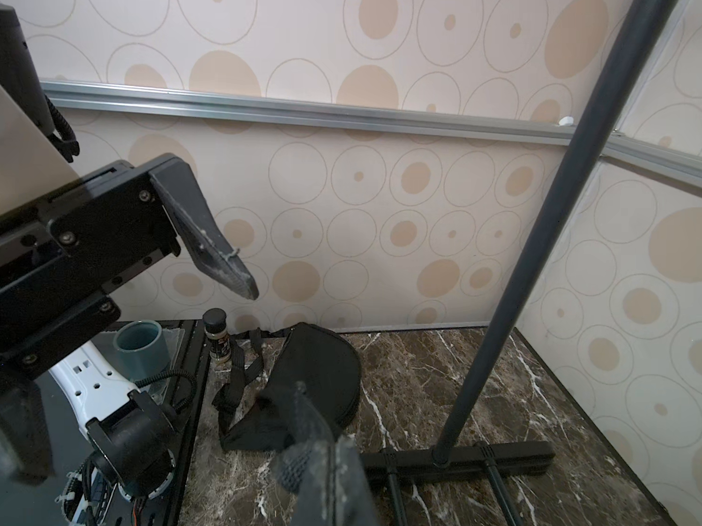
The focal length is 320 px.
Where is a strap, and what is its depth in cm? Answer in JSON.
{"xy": [229, 394], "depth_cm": 51.8}
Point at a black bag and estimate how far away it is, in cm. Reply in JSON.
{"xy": [317, 359], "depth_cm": 62.5}
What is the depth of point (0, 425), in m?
0.107
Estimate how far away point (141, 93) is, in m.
0.443
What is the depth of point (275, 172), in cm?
55.3
